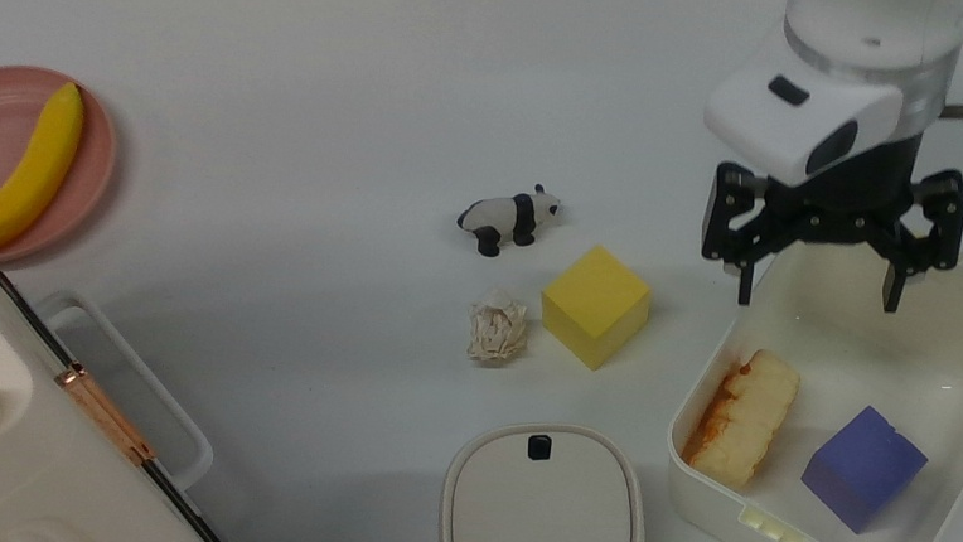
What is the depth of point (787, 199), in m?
0.645
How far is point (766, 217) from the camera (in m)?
0.679
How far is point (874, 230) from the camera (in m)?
0.647
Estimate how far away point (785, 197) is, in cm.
64.3
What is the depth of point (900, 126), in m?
0.558
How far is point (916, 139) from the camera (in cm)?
58.8
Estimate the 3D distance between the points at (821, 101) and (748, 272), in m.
0.177
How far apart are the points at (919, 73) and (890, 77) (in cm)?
1.4
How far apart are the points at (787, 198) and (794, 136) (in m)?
0.114
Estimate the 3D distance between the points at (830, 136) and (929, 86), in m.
0.058
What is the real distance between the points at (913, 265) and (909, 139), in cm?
11.4
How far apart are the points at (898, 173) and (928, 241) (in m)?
0.098
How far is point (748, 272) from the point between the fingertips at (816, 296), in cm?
5.8
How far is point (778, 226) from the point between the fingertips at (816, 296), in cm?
6.7
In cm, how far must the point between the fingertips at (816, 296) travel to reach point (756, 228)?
6.8
